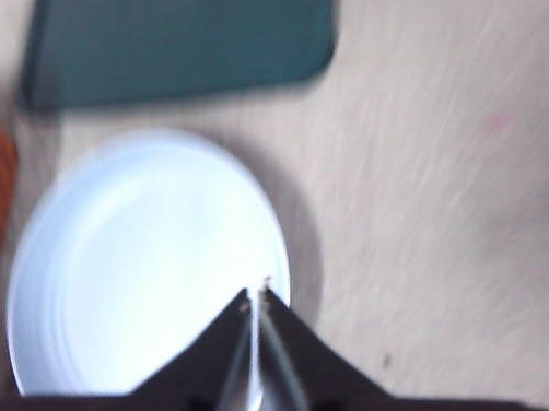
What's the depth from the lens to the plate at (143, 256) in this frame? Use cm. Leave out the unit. 31.8
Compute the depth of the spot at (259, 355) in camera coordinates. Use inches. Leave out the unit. 4.6
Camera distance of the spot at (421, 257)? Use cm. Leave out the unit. 25.4
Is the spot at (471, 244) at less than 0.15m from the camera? No
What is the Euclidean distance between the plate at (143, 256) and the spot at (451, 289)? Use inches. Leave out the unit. 7.3
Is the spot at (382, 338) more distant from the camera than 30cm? No
